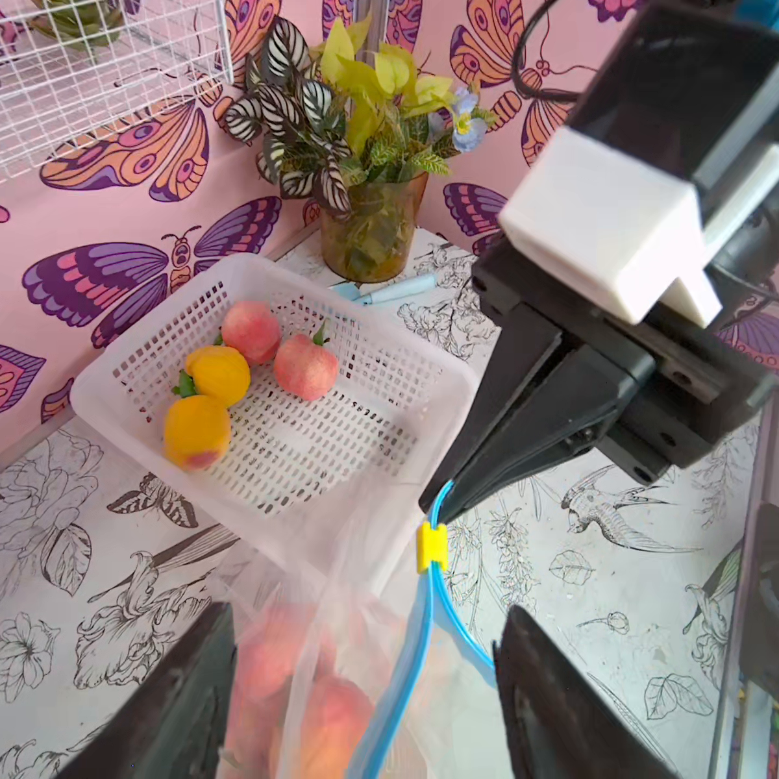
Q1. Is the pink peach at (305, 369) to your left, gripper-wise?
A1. Yes

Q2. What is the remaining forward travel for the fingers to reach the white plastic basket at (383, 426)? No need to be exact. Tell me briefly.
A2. 16 in or so.

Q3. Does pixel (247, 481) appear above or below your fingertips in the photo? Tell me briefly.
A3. In the photo, pixel (247, 481) is above the fingertips.

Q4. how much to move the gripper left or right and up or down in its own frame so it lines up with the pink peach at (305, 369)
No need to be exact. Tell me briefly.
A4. You'd move 3 in left and 5 in down.

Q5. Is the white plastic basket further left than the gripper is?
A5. No

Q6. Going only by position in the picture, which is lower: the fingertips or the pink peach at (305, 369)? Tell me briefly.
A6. In the picture, the fingertips appear lower than the pink peach at (305, 369).

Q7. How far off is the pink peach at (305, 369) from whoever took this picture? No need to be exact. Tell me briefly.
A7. About 20 in from the camera.

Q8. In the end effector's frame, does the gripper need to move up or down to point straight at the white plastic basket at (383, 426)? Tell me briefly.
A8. The gripper should go down.

